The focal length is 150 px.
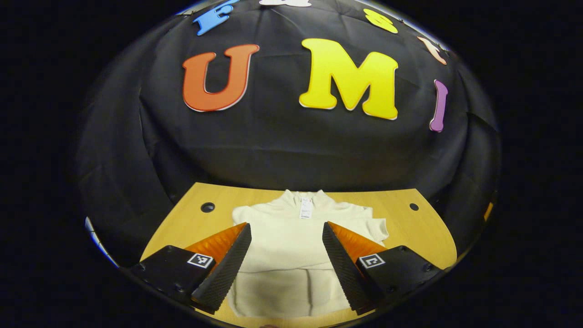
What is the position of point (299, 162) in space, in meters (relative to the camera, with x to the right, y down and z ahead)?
(0.028, -0.014, 0.496)

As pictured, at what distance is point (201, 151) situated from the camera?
48.3cm

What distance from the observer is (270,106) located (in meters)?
0.40

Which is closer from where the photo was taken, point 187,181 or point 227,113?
point 227,113

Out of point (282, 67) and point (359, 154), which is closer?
point (282, 67)

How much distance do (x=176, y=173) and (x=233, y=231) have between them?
67.0 centimetres

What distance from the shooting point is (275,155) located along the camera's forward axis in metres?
0.48

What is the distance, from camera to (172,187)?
0.59 meters

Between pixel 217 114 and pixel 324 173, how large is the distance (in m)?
0.44

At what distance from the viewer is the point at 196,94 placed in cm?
37.6

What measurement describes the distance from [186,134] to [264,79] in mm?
370

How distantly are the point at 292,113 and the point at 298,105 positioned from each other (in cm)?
3.5

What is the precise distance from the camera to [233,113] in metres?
0.41

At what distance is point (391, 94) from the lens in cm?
35.1

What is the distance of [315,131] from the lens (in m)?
0.44

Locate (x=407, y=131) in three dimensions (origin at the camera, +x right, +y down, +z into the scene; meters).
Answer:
(0.450, -0.151, 0.411)

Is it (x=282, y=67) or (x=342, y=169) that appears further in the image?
(x=342, y=169)
